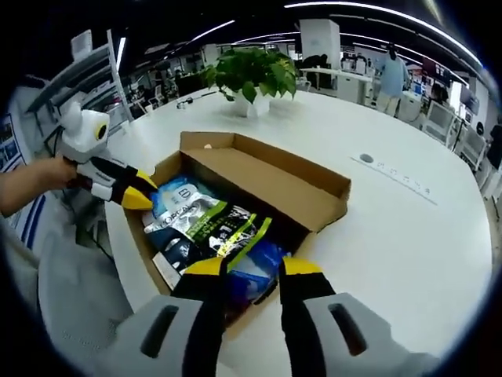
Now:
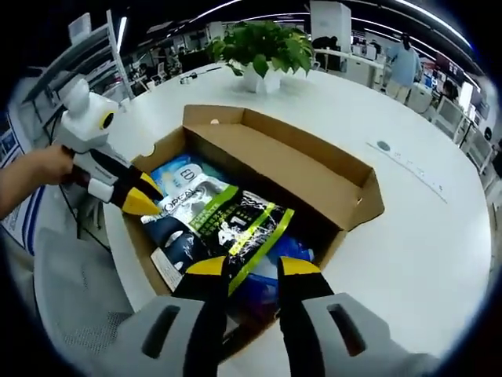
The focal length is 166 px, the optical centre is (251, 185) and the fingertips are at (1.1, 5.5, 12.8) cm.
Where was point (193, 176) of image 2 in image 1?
[189, 194]
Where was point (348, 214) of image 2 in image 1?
[321, 219]
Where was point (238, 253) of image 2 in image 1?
[225, 253]
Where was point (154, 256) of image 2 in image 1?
[156, 259]
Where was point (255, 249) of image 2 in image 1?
[238, 250]
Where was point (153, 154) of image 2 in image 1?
[154, 175]
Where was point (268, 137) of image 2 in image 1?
[255, 158]
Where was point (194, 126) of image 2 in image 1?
[190, 150]
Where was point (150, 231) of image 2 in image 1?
[153, 239]
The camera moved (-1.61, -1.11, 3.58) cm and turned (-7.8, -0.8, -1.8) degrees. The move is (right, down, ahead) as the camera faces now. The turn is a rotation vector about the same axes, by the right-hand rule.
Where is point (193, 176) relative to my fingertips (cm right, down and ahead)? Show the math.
Same point in image 1: (189, 194)
Lens distortion: small
With the camera's turn undone = (189, 194) rotated by (7.8, 0.8, 1.8) degrees = (192, 169)
Shift in y = 169 - 176 = -7 px, too small to triangulate
Depth by eye ≈ 24.8 cm
Right of the camera ≈ -9.2 cm
Down from the camera ≈ -1.4 cm
From the fingertips = (right, down, depth) - fingertips = (-9.2, -1.4, 24.8) - (1.1, 5.5, 12.8) = (-10.3, -6.9, 12.0) cm
Between the fingers? no
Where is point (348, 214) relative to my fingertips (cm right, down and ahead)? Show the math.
Same point in image 1: (321, 219)
Lens distortion: too large to triangulate
Depth by eye ≈ 14.6 cm
Right of the camera ≈ 9.8 cm
Down from the camera ≈ 3.0 cm
From the fingertips = (right, down, depth) - fingertips = (9.8, 3.0, 14.6) - (1.1, 5.5, 12.8) = (8.7, -2.5, 1.8) cm
Between the fingers? no
